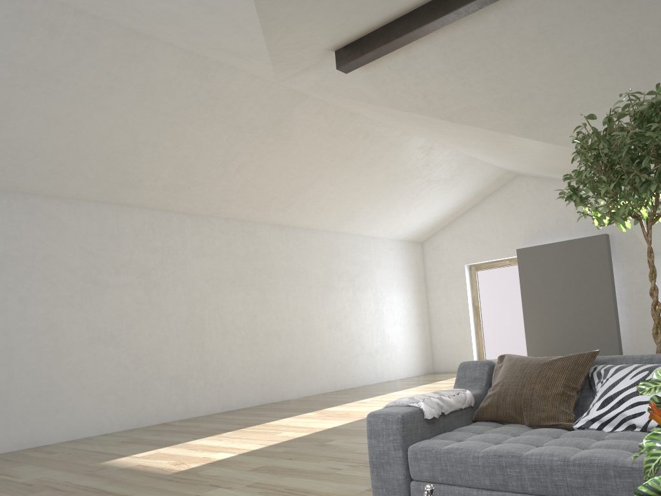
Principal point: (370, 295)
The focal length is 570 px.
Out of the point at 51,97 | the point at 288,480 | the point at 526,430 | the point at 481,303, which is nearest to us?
the point at 526,430

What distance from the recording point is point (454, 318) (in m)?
11.8

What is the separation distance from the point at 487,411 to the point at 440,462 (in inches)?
22.1

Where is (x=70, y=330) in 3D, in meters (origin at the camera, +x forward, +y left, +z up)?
(6.53, 3.42, -0.40)

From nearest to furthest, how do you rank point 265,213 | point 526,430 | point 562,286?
point 526,430
point 265,213
point 562,286

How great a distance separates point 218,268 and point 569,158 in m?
4.98

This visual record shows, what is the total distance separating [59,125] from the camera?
564cm

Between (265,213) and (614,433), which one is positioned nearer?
(614,433)

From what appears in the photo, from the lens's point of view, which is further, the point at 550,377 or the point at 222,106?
the point at 222,106

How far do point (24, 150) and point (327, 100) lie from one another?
10.6 feet

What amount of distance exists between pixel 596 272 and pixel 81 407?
26.0 ft

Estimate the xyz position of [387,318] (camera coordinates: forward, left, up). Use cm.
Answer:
(1107, -34, -45)

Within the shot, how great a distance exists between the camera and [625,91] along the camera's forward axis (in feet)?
18.2

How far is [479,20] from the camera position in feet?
16.5

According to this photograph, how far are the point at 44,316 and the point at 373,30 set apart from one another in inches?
182

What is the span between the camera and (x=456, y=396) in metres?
2.77

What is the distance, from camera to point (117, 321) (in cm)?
698

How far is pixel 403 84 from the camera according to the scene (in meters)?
5.93

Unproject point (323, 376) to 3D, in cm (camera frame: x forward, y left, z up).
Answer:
(957, 78, -136)

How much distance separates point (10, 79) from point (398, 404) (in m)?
4.66

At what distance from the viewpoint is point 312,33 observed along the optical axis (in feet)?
15.2

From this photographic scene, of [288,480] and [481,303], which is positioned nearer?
[288,480]

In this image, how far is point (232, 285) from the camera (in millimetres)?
8338
